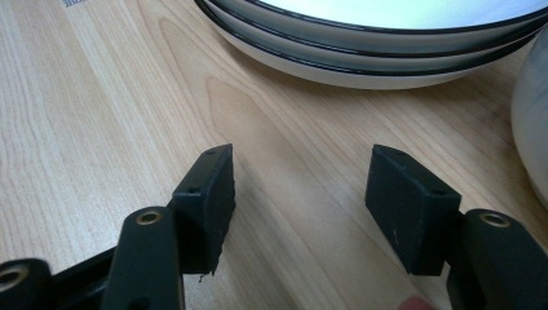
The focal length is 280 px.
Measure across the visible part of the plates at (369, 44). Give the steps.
Real size ≈ 10.7 cm
Endpoints: (233, 44), (524, 44)
Size in the image = 524 - 233 = 291 px
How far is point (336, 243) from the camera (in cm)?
9.9
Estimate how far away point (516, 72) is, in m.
0.140
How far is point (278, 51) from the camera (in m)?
0.102
